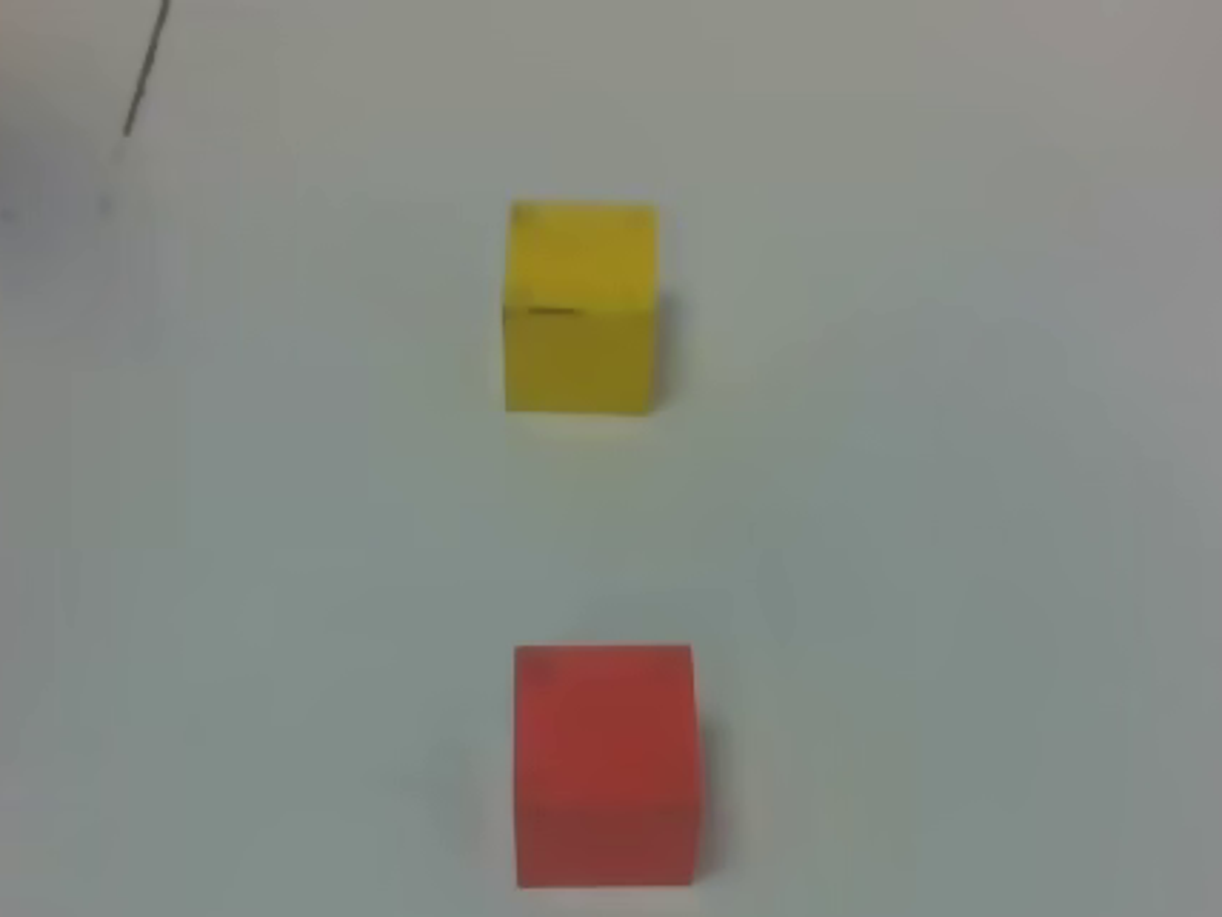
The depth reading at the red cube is 37 cm.
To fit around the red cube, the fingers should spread 4 cm.
